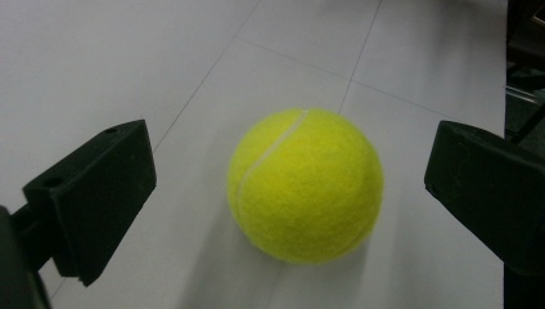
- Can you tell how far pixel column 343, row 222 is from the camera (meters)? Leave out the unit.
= 0.097
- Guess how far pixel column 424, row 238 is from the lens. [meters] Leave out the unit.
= 0.152
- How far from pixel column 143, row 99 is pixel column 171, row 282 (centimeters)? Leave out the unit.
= 11.1
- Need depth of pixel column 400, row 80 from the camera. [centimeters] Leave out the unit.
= 20.5
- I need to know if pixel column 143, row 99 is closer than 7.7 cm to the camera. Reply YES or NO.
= NO.
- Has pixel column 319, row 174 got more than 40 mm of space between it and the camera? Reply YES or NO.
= YES.
